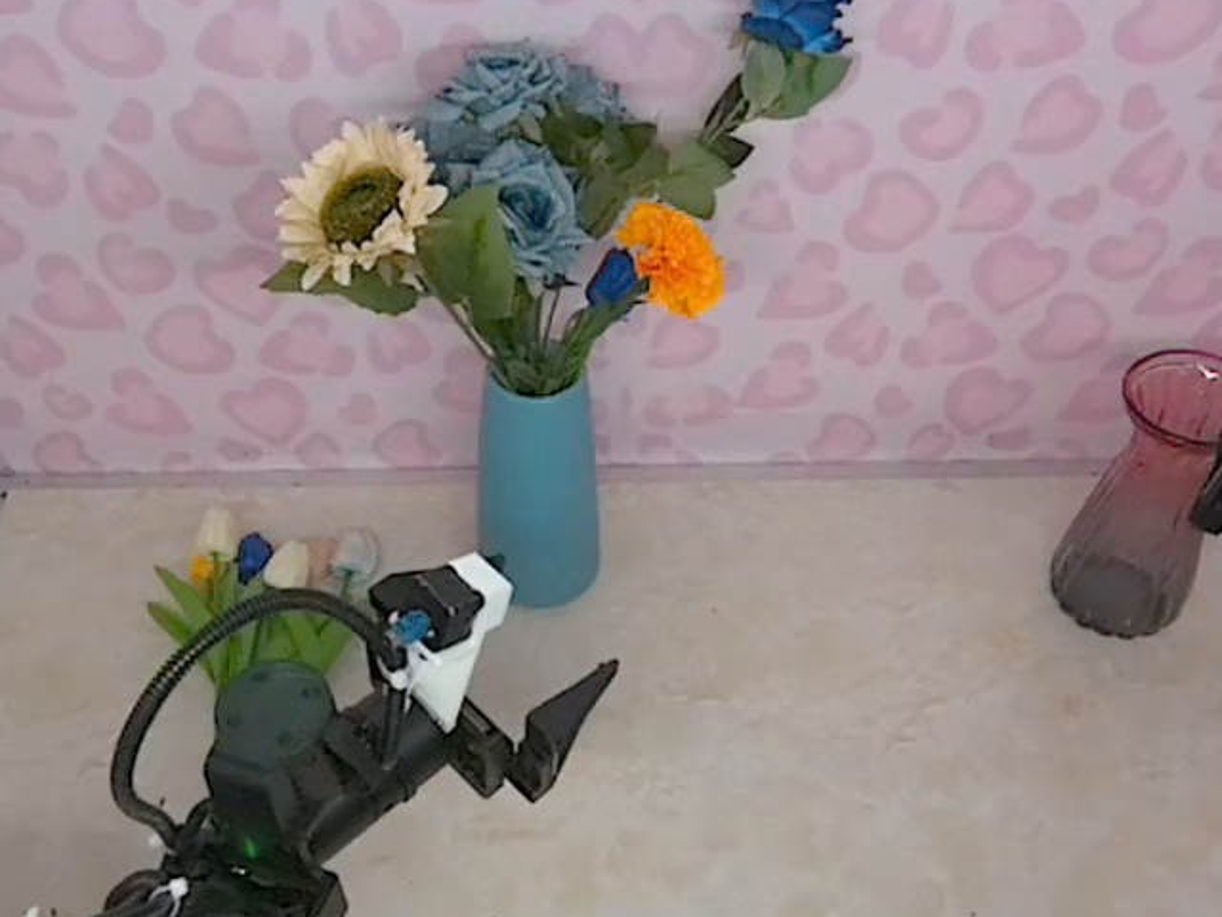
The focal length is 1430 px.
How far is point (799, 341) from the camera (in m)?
1.165
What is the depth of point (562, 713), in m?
0.758
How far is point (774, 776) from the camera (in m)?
1.040
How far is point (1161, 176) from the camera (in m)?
1.058
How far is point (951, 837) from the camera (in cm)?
101.3
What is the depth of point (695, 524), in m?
1.203
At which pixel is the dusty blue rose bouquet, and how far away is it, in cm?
(550, 197), 88.8 cm
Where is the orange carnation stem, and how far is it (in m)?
(680, 268), 0.869 m
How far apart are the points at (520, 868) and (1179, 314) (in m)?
0.688
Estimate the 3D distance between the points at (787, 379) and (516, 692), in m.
0.358
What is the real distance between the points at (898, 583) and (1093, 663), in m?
0.161
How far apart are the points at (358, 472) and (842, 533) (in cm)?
42.3
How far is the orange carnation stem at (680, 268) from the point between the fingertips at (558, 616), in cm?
22.8
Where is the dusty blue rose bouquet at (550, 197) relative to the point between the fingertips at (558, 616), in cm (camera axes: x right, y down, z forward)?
-0.5, -25.9, 6.5
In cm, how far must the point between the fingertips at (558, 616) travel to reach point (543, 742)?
10.0
